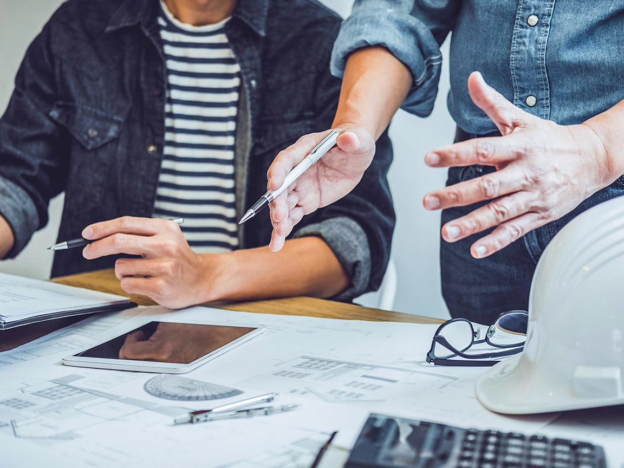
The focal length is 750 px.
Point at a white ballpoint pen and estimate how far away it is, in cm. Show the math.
Location: (295, 173)
Endpoints: (238, 223), (339, 131)
Size in pixels = sqrt((339 - 238)^2 + (223 - 131)^2) = 137 px
Real size: about 12.5 cm
Depth = focal length * real size / size in pixels = 750 * 12.5 / 137 = 68.4 cm
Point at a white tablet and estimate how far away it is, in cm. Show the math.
Location: (165, 346)
Endpoints: (64, 361), (263, 328)
Size in pixels = sqrt((263 - 64)^2 + (361 - 328)^2) = 202 px
Real size: about 18.5 cm
Depth = focal length * real size / size in pixels = 750 * 18.5 / 202 = 68.7 cm
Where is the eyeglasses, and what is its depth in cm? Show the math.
Location: (469, 336)
Endpoints: (428, 351), (525, 329)
Size in pixels = sqrt((525 - 428)^2 + (351 - 329)^2) = 99 px
Real size: about 9.2 cm
Depth = focal length * real size / size in pixels = 750 * 9.2 / 99 = 69.7 cm
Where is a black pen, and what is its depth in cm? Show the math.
Location: (85, 242)
Endpoints: (47, 249), (183, 219)
Size in pixels = sqrt((183 - 47)^2 + (249 - 219)^2) = 139 px
Real size: about 15.2 cm
Depth = focal length * real size / size in pixels = 750 * 15.2 / 139 = 82.0 cm
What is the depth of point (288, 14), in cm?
118.6
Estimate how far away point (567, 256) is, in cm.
52.8
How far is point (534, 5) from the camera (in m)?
0.76
